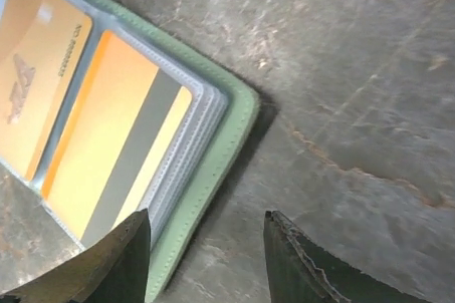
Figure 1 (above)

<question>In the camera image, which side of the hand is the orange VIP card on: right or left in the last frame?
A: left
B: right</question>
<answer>A</answer>
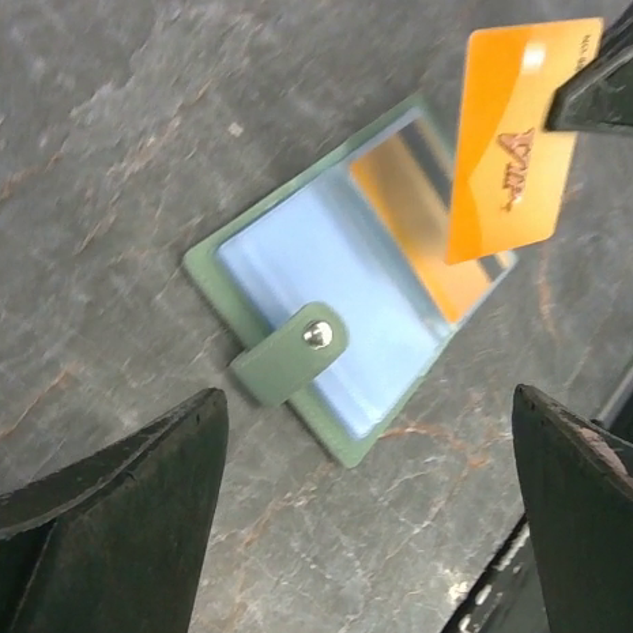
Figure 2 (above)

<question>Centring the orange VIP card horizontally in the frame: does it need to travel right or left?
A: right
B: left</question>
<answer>B</answer>
